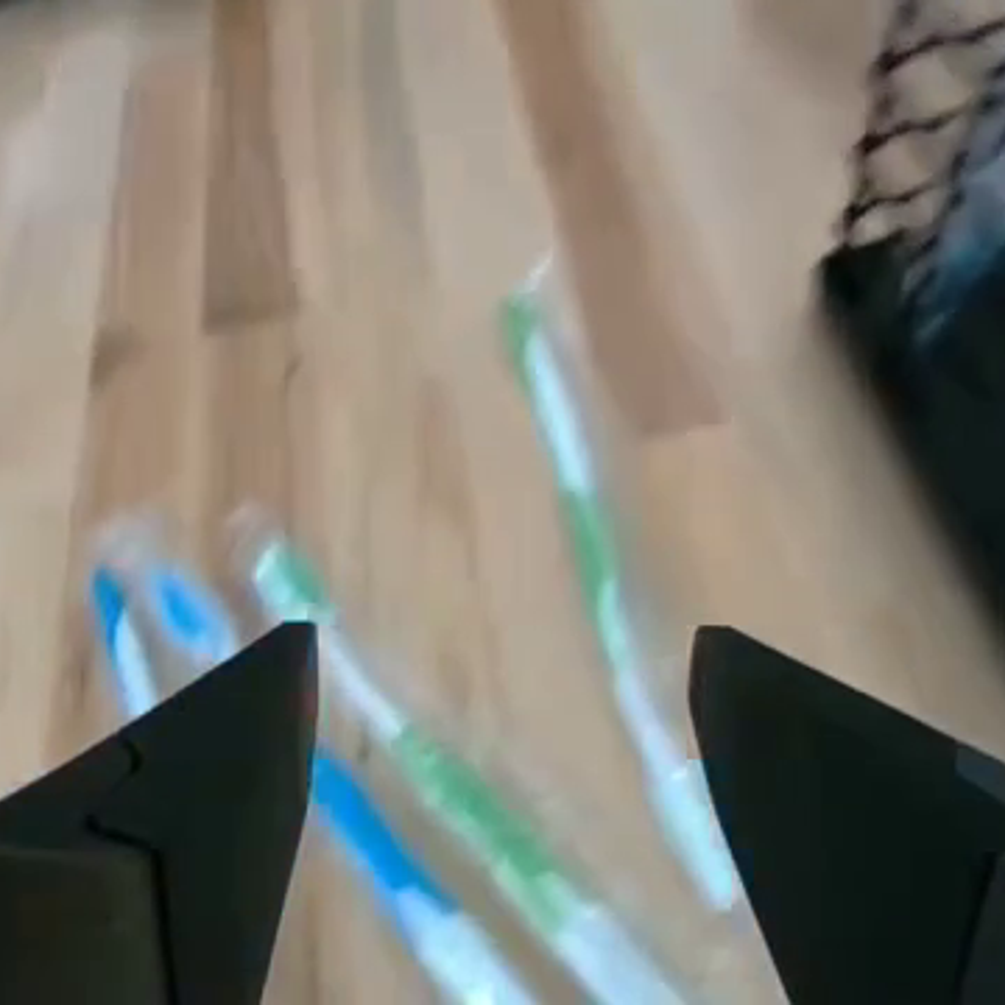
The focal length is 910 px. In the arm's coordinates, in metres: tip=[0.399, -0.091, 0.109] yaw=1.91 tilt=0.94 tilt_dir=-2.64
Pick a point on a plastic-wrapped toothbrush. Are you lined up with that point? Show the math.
Plastic-wrapped toothbrush: at (676, 777)
Going straight down, the gripper lands at: (578, 858)
Gap right in the picture ≈ 0.024 m
Gap up in the picture ≈ 0.017 m
Picture right, in the arm's axes = (cos(yaw), sin(yaw)) = (cos(1.91), sin(1.91)) = (-0.333, 0.943)
Picture up, in the arm's axes = (-sin(yaw), cos(yaw)) = (-0.943, -0.333)
Move = gap right × picture right + gap up × picture up = 0.024 × (-0.333, 0.943) + 0.017 × (-0.943, -0.333) = (-0.024, 0.017) m
New position = tip + move = (0.399, -0.091) + (-0.024, 0.017) = (0.375, -0.074) m
Length of the move = √((-0.024)² + 0.017²) = 0.029 m
Lined up (within 0.02 m)? 0.029 ≥ 0.02, so no
